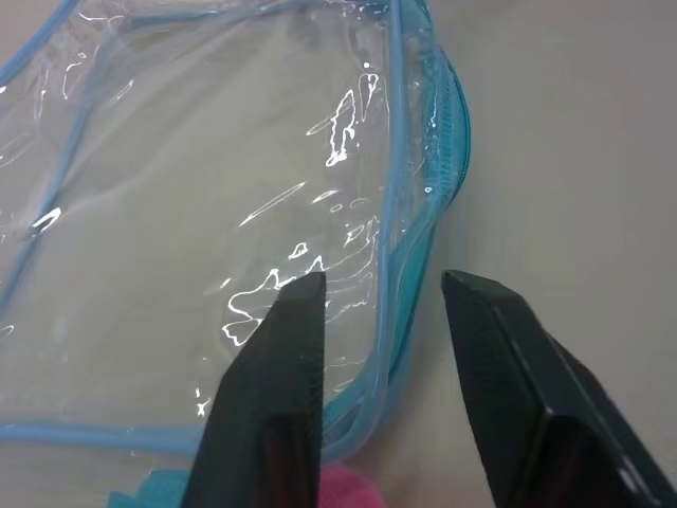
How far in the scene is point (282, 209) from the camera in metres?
0.174

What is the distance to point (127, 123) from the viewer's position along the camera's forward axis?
0.230m

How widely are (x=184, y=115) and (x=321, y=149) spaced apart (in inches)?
3.60

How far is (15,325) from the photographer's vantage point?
0.190m

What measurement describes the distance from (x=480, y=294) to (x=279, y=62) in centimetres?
19.0

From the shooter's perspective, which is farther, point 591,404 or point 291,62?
point 291,62

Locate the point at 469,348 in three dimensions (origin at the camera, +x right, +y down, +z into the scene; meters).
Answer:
(0.026, 0.018, 0.082)

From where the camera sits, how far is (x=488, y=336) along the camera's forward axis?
0.072 meters

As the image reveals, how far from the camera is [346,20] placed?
22.4 centimetres

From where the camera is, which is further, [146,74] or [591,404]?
[146,74]

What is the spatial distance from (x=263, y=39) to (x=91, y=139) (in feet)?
0.365

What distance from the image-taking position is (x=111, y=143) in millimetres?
227

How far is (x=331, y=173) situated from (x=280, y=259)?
0.140ft

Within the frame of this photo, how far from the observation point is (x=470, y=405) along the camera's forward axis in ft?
0.262

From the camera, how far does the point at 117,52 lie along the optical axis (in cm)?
25.7

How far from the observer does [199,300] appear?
0.166 m

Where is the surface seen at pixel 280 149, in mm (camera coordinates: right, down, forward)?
(-26, -49, 192)

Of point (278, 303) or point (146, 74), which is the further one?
point (146, 74)

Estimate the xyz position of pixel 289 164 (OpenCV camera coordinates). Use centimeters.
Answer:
(-2.2, -4.1, 18.6)

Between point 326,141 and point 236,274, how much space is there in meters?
0.071

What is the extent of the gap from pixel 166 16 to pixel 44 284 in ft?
0.613
